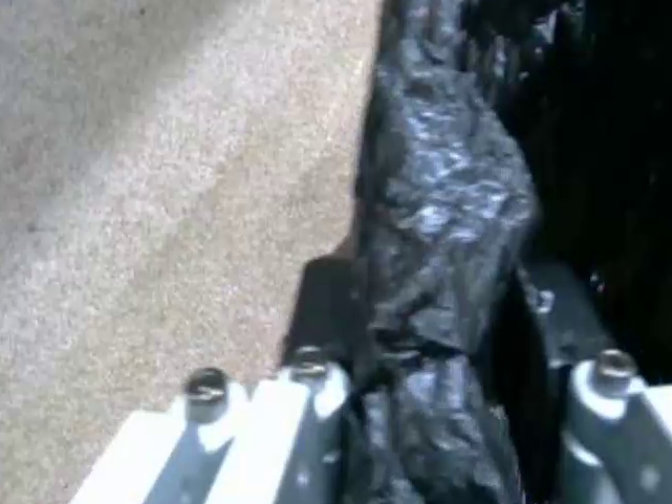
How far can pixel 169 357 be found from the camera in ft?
1.128

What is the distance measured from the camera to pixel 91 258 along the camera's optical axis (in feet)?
1.206

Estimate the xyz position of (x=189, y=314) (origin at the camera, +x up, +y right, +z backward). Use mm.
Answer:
(-32, -97, -354)

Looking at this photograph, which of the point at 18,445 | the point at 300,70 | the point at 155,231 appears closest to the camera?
the point at 18,445

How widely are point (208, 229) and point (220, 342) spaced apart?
2.57 inches

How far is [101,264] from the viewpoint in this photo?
0.366 m

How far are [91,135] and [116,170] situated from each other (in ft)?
0.101

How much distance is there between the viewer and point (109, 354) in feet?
1.131

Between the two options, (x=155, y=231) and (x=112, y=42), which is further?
(x=112, y=42)

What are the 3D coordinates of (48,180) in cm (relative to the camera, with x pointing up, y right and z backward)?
(3.8, -20.4, -38.7)

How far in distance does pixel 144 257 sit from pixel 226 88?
0.121 metres

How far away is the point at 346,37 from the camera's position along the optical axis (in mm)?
440

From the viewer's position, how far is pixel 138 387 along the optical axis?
13.26 inches

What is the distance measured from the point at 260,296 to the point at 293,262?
2.9cm

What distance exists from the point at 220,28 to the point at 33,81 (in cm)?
14.3

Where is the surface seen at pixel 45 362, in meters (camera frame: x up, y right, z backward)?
(-0.053, -0.183, -0.344)

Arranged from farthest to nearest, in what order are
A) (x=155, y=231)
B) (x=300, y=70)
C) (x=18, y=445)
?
(x=300, y=70) → (x=155, y=231) → (x=18, y=445)

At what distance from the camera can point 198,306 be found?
0.356 m

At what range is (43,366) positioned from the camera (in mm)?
342

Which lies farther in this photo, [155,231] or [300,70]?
[300,70]

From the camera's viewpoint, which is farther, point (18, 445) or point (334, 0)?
point (334, 0)

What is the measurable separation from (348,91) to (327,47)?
38 millimetres

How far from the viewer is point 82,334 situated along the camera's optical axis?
0.349 meters
